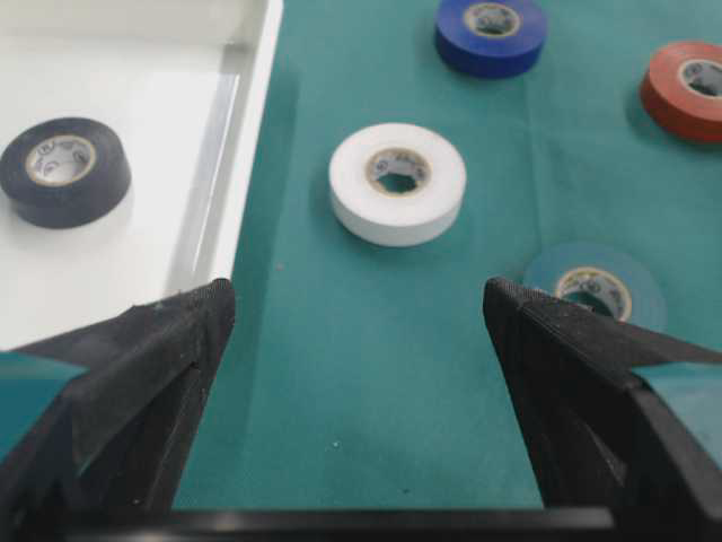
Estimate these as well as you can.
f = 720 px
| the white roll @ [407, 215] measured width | 74 mm |
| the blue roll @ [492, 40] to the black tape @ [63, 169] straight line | 278 mm |
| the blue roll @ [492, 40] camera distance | 469 mm |
